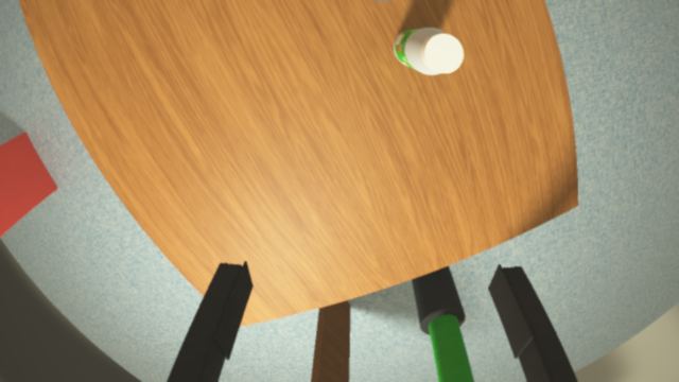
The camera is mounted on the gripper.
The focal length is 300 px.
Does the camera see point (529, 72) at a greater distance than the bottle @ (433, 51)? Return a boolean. true
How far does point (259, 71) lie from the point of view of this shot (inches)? about 12.7 in
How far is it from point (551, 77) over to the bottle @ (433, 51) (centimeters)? about 24.1 cm
